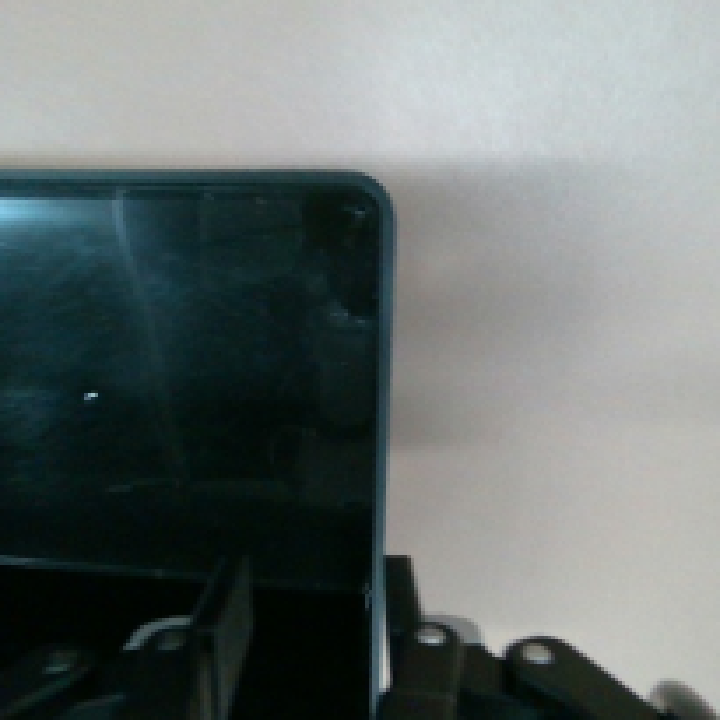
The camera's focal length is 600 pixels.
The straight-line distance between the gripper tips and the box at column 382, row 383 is 0.075 metres.
